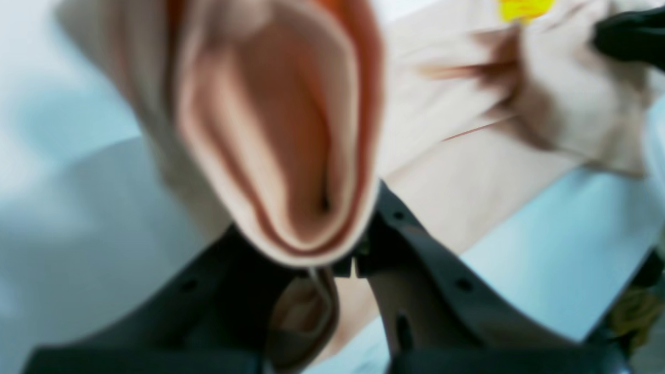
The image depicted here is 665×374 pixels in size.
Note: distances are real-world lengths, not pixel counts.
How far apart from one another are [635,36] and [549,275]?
0.638ft

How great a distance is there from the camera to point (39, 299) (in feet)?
0.50

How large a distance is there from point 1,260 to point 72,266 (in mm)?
34

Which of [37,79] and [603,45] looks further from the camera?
[603,45]

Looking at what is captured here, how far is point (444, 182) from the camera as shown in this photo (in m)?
0.20

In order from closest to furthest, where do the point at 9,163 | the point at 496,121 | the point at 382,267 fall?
the point at 382,267 → the point at 9,163 → the point at 496,121

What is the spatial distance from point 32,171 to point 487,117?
0.28 m

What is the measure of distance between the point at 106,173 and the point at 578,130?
0.31 m

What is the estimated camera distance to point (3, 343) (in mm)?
145

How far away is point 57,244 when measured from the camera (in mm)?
157

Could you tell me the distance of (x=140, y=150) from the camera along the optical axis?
0.17 metres

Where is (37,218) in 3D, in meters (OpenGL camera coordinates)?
(-0.159, -0.017, -0.157)

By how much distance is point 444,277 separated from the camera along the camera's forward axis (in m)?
0.07

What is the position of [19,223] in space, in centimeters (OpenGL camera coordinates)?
(-16.7, -1.9, -15.5)

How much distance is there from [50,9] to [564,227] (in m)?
0.38

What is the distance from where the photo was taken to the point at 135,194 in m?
0.17

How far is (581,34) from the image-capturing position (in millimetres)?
236

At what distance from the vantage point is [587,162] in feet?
0.76

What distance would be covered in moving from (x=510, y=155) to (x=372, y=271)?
169 mm

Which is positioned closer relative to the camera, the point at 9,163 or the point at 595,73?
the point at 9,163

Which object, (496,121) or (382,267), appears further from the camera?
(496,121)

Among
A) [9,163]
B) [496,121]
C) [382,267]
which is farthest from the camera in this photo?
[496,121]

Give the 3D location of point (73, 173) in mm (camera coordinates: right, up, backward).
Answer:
(-145, 7, -164)
